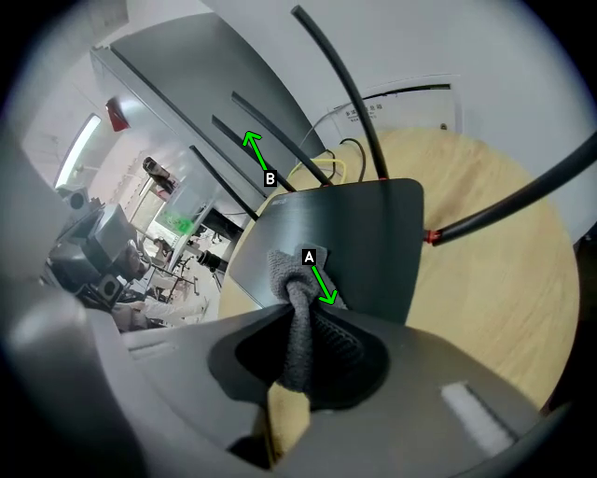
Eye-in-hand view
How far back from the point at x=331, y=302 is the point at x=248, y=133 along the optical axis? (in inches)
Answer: 11.2 in.
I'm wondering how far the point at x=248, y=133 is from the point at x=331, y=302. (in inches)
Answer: 21.0 in.
